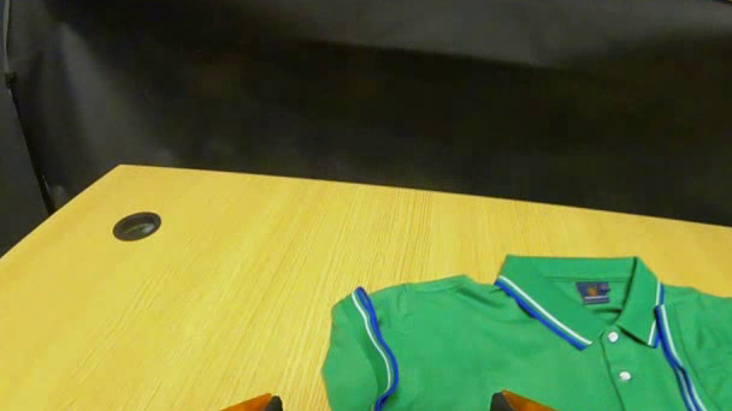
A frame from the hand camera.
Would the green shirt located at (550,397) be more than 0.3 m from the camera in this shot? No
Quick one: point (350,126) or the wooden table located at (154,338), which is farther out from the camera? Point (350,126)
